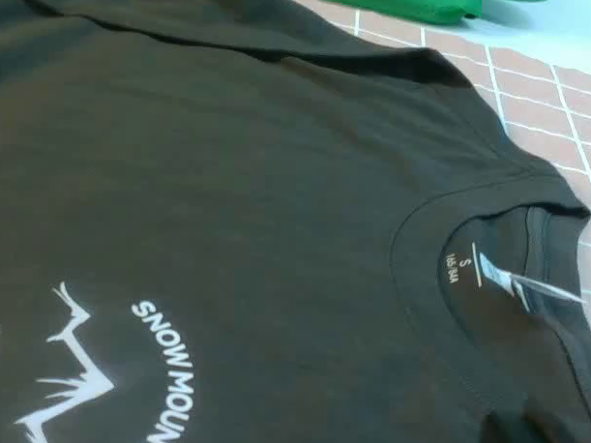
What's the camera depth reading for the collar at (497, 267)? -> Around 40.0 centimeters
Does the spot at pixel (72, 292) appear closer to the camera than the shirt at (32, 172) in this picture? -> Yes
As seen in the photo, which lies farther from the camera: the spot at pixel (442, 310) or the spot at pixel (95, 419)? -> The spot at pixel (442, 310)
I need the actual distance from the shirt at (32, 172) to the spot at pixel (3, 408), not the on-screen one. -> Around 12.7 centimeters
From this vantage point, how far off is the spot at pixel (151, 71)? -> Around 46.2 centimeters
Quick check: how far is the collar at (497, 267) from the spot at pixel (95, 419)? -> Around 20.3 centimeters
